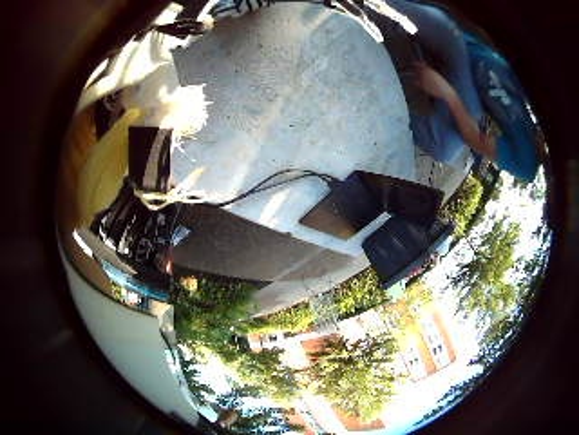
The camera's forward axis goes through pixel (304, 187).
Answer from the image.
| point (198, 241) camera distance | 1.023 meters. |
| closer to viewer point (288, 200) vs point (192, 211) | Point (288, 200). |
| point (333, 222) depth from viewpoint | 0.501 meters. |
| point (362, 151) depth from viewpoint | 0.348 meters. |
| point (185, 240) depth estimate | 0.963 meters. |
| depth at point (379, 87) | 0.240 meters. |
